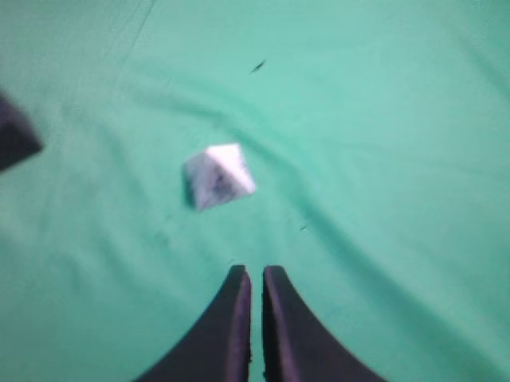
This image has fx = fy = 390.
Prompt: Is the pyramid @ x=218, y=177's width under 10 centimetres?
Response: yes

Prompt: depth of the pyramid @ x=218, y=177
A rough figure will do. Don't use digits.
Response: thirty-six centimetres

